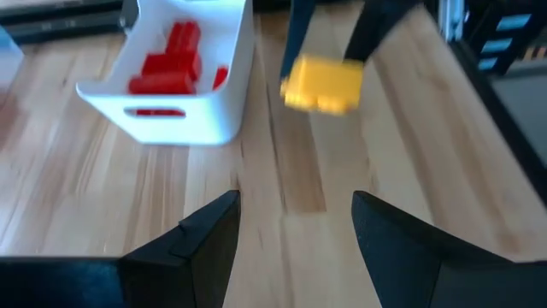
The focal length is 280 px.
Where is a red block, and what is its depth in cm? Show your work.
Pixel: (166, 82)
Edge pixels: (130, 82), (191, 82)
Span in pixels = 191 − 130 = 61 px
True span ≈ 6.5 cm
Depth = focal length × true span ÷ span in pixels = 280 × 6.5 ÷ 61 = 29.8 cm
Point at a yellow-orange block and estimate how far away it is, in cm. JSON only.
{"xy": [321, 85], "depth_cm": 15.5}
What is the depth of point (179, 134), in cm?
28.4
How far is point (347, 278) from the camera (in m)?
0.223
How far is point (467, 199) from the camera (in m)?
0.246
